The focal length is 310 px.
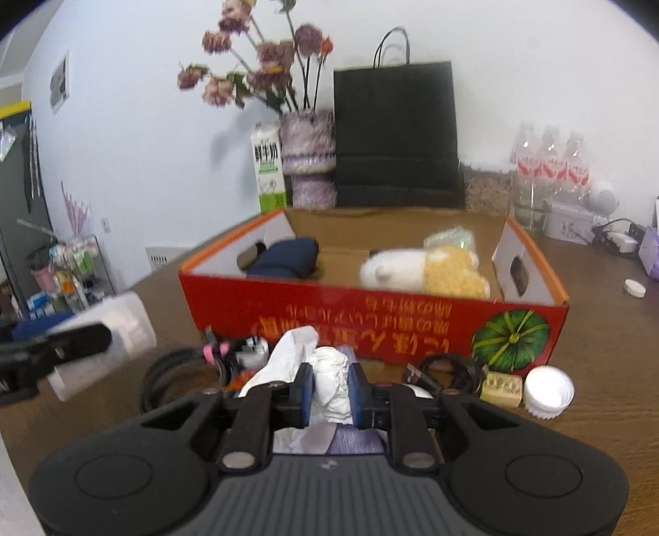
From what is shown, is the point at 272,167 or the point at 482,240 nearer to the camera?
the point at 482,240

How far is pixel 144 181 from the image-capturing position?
1.03 m

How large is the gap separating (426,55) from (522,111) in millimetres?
244

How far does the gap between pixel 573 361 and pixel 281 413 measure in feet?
0.87

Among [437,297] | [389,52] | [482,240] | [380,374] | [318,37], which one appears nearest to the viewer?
[437,297]

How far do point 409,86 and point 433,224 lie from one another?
1.055ft

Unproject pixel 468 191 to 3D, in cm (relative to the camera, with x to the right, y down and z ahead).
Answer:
(27.3, -21.0, 53.6)

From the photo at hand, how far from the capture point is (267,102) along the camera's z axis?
578 millimetres

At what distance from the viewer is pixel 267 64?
0.45m

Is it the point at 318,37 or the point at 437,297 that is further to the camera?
the point at 318,37

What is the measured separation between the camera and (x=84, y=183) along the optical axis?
1.24 metres

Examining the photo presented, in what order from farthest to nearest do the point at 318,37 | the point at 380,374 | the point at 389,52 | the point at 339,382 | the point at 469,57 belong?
the point at 389,52
the point at 469,57
the point at 318,37
the point at 380,374
the point at 339,382

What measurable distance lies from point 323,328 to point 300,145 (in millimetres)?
519

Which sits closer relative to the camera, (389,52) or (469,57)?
(469,57)

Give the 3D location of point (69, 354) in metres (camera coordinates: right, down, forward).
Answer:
(-0.134, 0.029, 0.113)

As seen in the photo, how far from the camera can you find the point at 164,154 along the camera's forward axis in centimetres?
92.6

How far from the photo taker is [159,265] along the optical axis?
1229 mm

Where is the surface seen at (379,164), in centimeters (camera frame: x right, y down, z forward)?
(10.1, -27.2, 57.9)

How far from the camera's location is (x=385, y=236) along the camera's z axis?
0.42m

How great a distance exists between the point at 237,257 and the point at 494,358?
0.29 metres

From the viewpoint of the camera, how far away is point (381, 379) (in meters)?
0.23

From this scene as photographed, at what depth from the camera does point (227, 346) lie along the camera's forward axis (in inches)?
9.58

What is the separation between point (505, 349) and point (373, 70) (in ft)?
1.90
